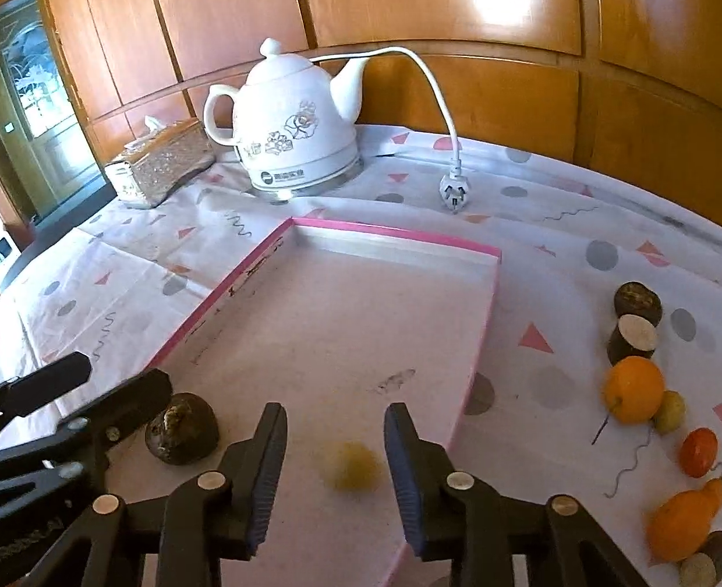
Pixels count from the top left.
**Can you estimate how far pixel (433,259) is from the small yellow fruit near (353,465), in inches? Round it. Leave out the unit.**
7

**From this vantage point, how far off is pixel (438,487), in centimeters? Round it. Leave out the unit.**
7

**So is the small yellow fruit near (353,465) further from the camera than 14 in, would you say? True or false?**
False

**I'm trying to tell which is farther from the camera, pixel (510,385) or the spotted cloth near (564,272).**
spotted cloth near (564,272)

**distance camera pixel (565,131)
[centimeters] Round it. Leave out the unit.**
35

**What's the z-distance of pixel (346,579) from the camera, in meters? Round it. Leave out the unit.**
0.13

